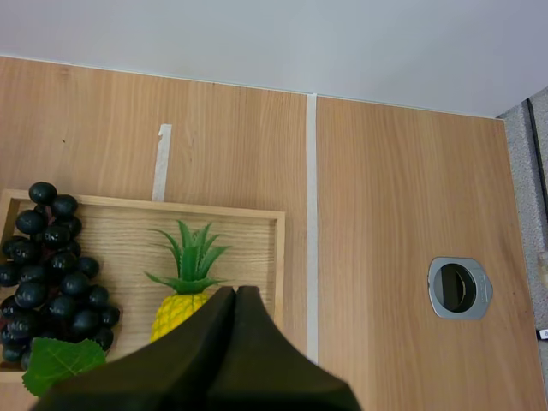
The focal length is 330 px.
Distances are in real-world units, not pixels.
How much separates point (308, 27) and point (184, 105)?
15.8 centimetres

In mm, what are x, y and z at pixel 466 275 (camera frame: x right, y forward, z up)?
(222, 384, -78)

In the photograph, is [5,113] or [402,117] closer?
[5,113]

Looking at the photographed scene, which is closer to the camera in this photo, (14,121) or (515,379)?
(14,121)

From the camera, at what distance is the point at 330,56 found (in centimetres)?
33.8

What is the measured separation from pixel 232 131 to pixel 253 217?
107mm

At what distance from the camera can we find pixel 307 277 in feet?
1.156

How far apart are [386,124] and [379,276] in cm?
18.6

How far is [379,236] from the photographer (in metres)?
0.376

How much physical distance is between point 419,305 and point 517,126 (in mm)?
268

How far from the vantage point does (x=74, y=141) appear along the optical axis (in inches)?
13.47

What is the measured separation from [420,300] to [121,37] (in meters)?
0.414

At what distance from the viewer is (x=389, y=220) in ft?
1.256

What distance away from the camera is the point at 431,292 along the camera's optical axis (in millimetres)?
371

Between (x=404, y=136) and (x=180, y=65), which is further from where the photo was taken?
(x=404, y=136)

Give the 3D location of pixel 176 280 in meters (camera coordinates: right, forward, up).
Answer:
(-0.081, 0.270, -0.058)

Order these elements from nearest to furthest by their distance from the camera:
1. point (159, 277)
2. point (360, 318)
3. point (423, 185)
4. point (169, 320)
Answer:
1. point (169, 320)
2. point (159, 277)
3. point (360, 318)
4. point (423, 185)

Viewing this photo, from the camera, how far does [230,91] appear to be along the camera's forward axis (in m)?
0.385

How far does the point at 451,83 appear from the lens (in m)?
0.374

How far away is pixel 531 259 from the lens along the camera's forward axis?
39.7 centimetres

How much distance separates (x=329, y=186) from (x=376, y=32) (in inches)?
6.31

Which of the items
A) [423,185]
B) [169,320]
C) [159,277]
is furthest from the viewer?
[423,185]

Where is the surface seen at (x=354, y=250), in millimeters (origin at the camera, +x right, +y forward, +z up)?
(86, 368, -46)
